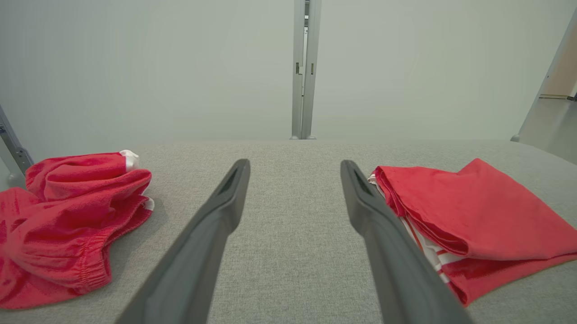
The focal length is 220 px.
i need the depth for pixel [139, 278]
21.4 centimeters
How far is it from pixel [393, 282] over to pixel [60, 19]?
97.8 centimeters
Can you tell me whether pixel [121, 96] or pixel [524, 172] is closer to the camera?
Pixel [524, 172]
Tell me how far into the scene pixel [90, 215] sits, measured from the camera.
20.4 centimeters
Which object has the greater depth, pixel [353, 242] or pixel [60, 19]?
Pixel [60, 19]
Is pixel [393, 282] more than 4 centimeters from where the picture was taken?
Yes
